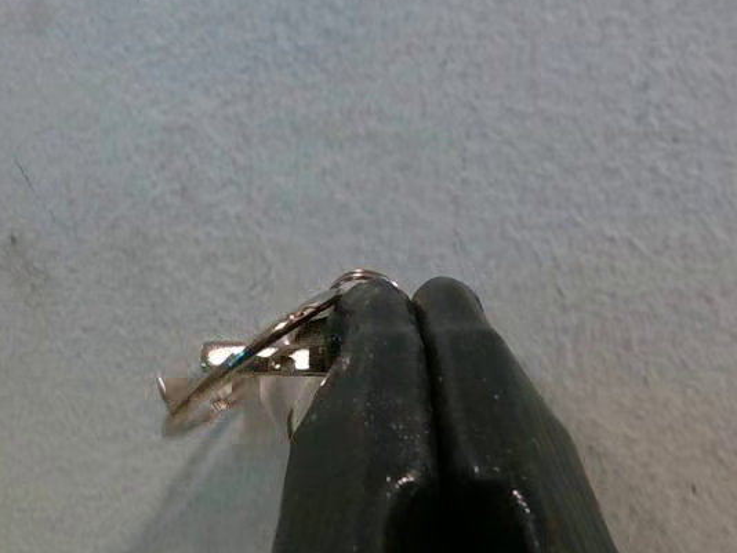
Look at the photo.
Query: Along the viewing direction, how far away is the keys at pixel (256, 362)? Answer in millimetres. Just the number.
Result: 129
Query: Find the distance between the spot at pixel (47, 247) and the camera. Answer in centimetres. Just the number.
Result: 14.8
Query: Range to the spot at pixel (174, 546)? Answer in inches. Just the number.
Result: 5.5
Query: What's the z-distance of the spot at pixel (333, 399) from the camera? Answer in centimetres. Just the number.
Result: 6.6
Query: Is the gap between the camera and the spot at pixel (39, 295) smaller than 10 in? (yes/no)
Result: Yes.
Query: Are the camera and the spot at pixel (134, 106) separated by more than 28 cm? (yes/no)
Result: No.
